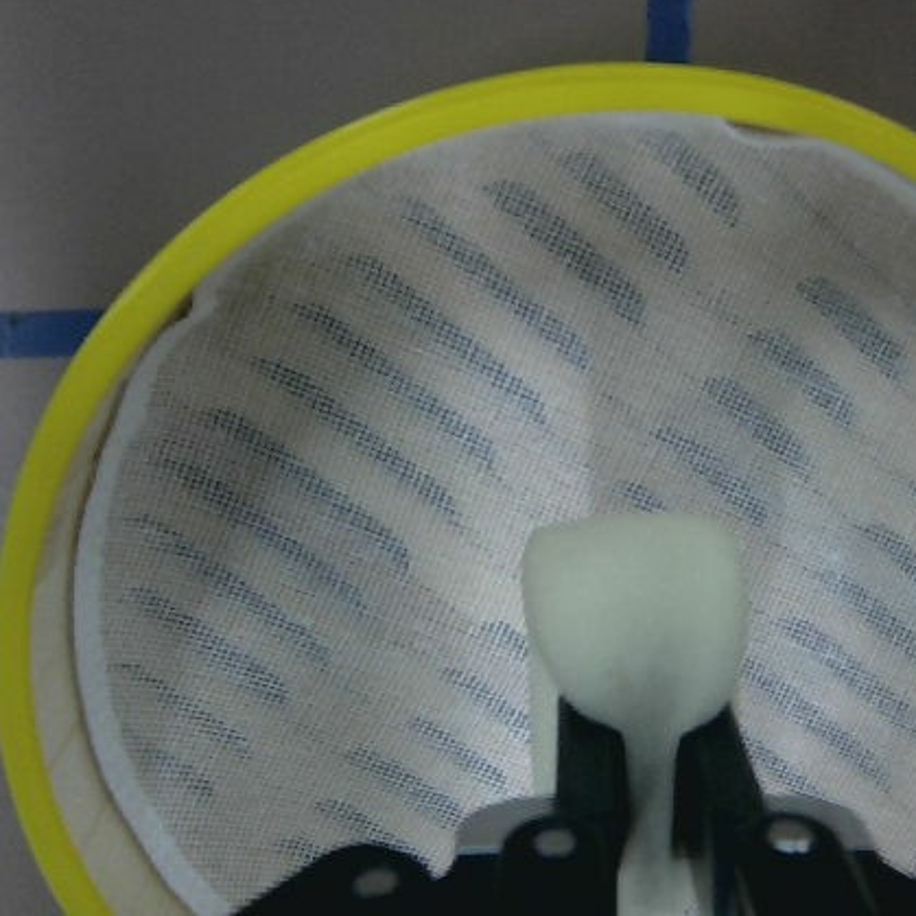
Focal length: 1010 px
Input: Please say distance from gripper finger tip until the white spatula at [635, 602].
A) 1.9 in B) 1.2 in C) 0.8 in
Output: B)
